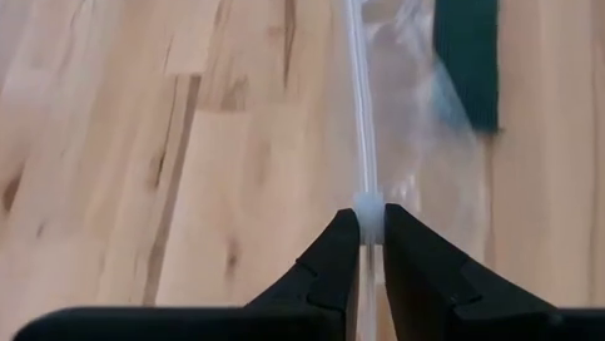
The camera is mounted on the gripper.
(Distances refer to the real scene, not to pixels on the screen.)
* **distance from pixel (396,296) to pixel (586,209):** 9.6 in
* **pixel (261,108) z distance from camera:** 12.5 in
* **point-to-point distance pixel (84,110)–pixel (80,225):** 3.7 in
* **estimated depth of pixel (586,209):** 10.3 in
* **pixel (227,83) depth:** 13.0 in
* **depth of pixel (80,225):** 12.3 in
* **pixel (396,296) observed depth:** 3.4 in
